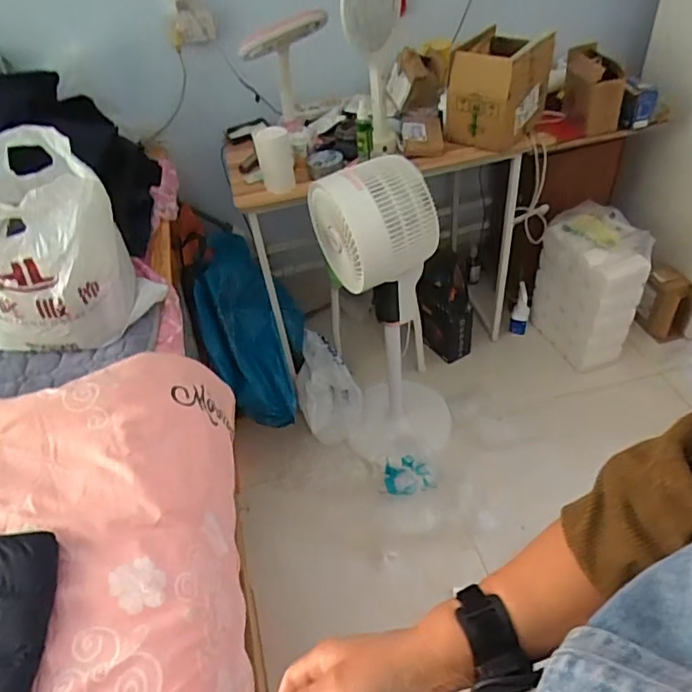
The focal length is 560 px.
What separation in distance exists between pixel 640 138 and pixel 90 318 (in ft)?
5.09

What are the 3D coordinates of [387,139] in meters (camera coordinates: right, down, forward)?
(0.111, -0.549, 1.480)

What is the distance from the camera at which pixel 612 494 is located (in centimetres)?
40.7

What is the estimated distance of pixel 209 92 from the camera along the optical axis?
1496mm

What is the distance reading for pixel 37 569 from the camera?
2.213ft

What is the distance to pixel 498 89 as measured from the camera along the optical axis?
1.39 metres

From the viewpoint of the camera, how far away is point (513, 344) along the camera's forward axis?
1.96m

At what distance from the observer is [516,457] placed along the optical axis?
1594 mm

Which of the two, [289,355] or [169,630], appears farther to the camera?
[289,355]

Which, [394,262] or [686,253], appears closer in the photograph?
[394,262]

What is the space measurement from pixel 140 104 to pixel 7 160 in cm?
62.7

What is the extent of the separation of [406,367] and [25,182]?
1.16 m

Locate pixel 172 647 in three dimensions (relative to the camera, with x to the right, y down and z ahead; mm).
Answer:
(-202, 352, 649)

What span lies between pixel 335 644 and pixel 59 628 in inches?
16.04

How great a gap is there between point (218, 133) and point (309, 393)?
830 mm

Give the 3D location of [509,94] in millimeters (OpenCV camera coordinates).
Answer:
(416, -641, 1414)

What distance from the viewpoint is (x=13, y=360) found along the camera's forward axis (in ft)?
3.26

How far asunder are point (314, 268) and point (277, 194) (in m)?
0.67

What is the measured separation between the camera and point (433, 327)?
1.80 meters

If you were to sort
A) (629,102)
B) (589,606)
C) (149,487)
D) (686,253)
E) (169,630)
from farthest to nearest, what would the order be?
(686,253), (629,102), (149,487), (169,630), (589,606)

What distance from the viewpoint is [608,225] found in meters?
1.62

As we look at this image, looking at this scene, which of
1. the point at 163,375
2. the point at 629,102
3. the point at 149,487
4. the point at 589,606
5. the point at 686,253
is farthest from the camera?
the point at 686,253

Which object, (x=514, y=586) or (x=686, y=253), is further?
(x=686, y=253)
